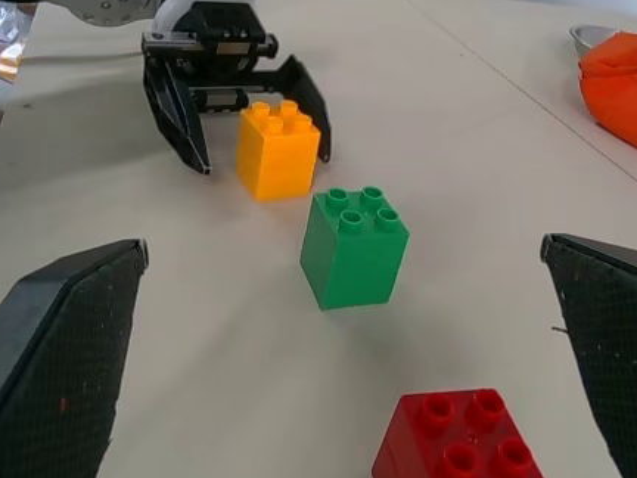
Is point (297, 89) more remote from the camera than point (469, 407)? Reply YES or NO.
YES
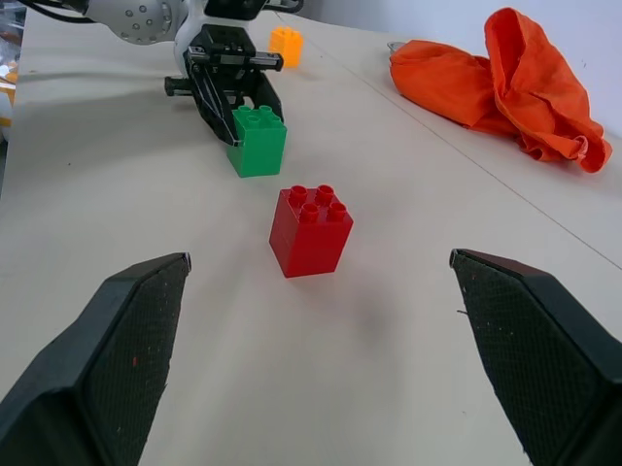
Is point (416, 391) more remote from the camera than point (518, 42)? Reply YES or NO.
NO
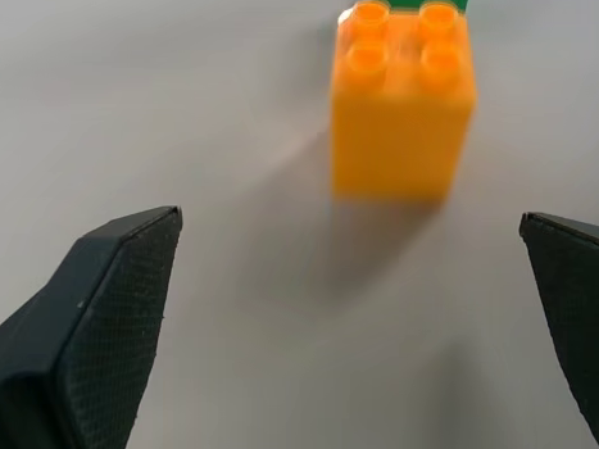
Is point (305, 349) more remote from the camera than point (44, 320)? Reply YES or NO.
YES
